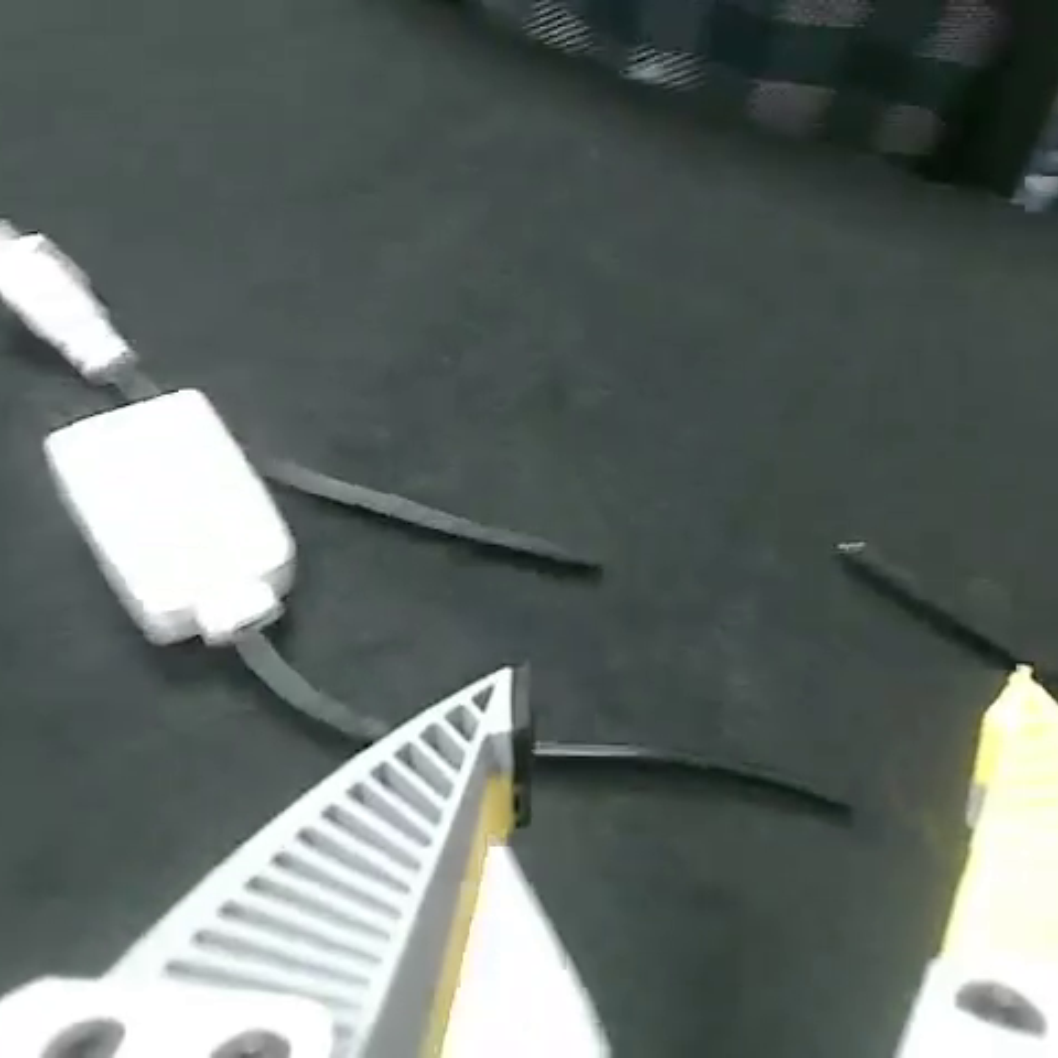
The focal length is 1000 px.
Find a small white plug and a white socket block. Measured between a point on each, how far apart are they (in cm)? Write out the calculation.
Small white plug: at (42, 285), depth ~ 23.7 cm
White socket block: at (164, 516), depth ~ 19.7 cm
Difference across the image ~ 7.1 cm
Depth difference = 23.7 - 19.7 = 4.0 cm
Total distance = sqrt(difference across the image**2 + depth difference**2) = sqrt(7.1**2 + 4.0**2) = 8.1 cm
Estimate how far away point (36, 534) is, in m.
0.206
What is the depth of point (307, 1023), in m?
0.073
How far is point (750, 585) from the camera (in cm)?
22.8
